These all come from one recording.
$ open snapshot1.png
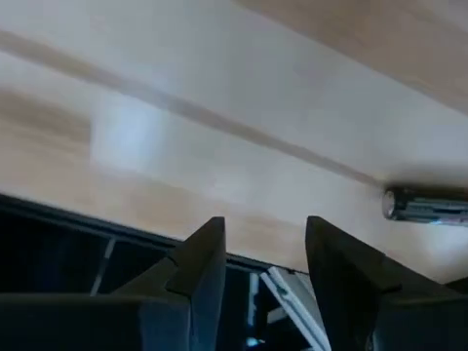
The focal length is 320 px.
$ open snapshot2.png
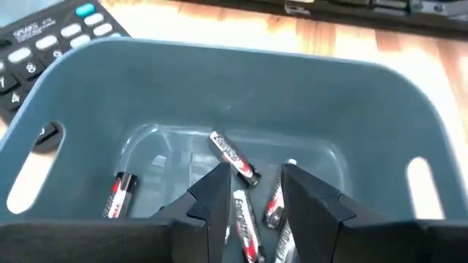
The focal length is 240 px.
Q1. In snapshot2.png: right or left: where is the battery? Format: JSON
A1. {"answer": "left"}

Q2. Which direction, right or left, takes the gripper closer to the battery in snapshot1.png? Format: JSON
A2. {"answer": "right"}

